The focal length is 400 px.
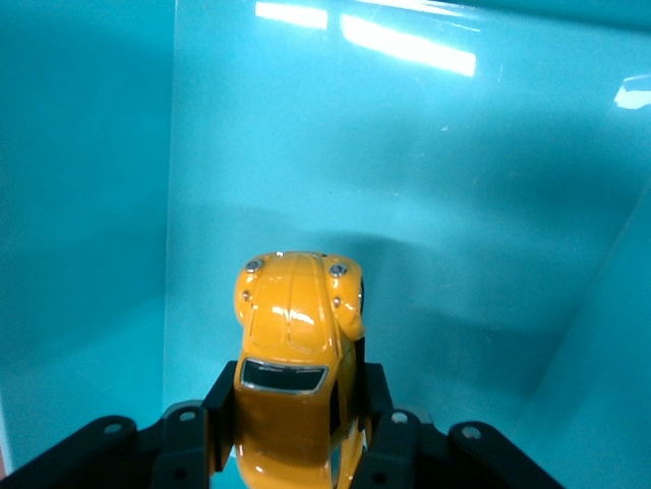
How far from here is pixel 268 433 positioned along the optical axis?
12.6 cm

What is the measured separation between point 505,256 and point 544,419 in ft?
0.279

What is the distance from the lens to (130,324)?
224 millimetres

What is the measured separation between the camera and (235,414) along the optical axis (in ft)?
0.427

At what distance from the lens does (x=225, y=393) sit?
0.133 m

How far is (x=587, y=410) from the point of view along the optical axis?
0.170m

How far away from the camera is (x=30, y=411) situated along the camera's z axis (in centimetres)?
17.2

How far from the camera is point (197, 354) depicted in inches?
10.06

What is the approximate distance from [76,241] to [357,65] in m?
0.149

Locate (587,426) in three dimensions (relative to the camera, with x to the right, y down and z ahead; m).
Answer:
(0.112, 0.076, 0.169)

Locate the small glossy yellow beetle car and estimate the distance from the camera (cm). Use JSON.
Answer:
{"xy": [296, 357], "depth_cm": 12.8}

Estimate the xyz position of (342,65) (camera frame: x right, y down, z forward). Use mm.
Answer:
(6, -83, 178)

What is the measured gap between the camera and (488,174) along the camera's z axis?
6.91 inches

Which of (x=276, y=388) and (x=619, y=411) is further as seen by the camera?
(x=619, y=411)

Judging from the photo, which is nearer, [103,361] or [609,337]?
[609,337]

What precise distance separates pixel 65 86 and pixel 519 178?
0.191 meters

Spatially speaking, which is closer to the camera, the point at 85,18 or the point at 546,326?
the point at 85,18

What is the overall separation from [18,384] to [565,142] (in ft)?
0.822
